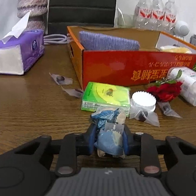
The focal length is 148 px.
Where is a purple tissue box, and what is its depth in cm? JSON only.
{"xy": [14, 53], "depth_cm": 24.0}
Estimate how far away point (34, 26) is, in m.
0.50
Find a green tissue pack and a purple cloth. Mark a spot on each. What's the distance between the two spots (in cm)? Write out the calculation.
Green tissue pack: at (105, 95), depth ≈ 20.6 cm
Purple cloth: at (107, 42), depth ≈ 21.5 cm
Offset across the image ≈ 8.0 cm
Depth offset = 21.5 - 20.6 = 0.9 cm
Total distance = sqrt(offset across the image^2 + depth offset^2) = sqrt(8.0^2 + 0.9^2) = 8.1 cm
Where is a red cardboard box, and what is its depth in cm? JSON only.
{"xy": [139, 69], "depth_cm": 24.3}
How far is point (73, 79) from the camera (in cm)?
27.3
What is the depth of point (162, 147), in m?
0.09
